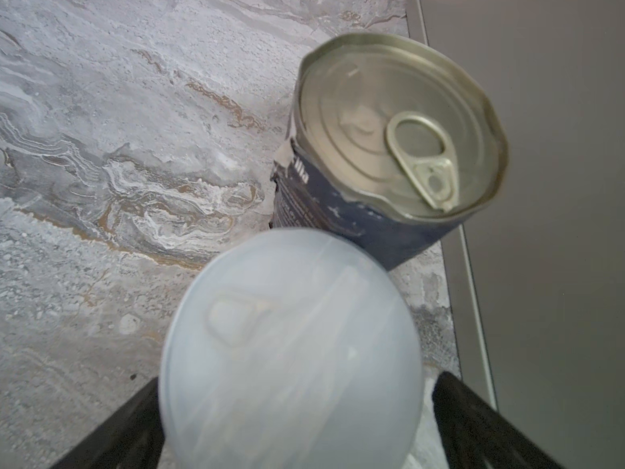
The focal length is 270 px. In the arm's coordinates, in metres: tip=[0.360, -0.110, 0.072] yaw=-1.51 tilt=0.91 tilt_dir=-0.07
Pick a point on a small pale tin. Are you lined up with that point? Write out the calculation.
Small pale tin: pixel (290, 351)
Where the gripper would land, going straight down: (299, 392)
Error right in the image: about -0.006 m
Error up in the image: about 0.010 m
Image right, in the arm's axes = (cos(yaw), sin(yaw)) = (cos(-1.51), sin(-1.51)) = (0.061, -0.998)
Image up, in the arm's axes = (-sin(yaw), cos(yaw)) = (0.998, 0.061)
Move = error right * image right + error up * image up = -0.006 * (0.061, -0.998) + 0.010 * (0.998, 0.061) = (0.010, 0.007) m
Target = tip + move = (0.360, -0.110) + (0.010, 0.007) = (0.370, -0.103) m
Distance to move = sqrt(0.010^2 + 0.007^2) = 0.012 m
Lined up (within 0.02 m)? 0.012 < 0.02, so yes
